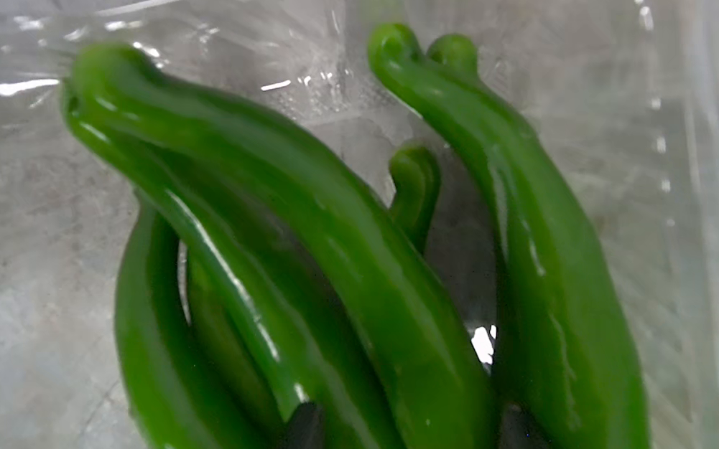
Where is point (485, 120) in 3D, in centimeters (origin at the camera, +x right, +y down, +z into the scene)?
(2.5, -1.9, 9.0)

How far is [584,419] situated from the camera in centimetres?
8.0

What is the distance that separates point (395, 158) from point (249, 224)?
0.039 m

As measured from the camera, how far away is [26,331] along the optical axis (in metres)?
0.156

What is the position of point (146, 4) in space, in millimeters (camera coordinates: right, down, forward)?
(-53, -53, 125)

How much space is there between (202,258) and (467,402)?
55 mm

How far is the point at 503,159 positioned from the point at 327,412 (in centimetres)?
5.3

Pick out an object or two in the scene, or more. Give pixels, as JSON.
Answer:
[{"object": "small green peppers", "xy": [327, 243]}, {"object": "clear container", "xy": [566, 36]}]

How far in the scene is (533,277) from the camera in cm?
8.4

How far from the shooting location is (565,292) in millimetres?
81

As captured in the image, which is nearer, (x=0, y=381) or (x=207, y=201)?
(x=207, y=201)

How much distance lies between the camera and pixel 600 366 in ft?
0.262

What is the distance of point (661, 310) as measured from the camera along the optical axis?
0.123m

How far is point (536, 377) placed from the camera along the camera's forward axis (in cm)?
8.5

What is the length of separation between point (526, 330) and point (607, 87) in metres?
0.063

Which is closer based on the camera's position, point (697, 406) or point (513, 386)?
point (513, 386)

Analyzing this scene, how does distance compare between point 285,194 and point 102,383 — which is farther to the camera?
point 102,383

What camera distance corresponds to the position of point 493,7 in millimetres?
110
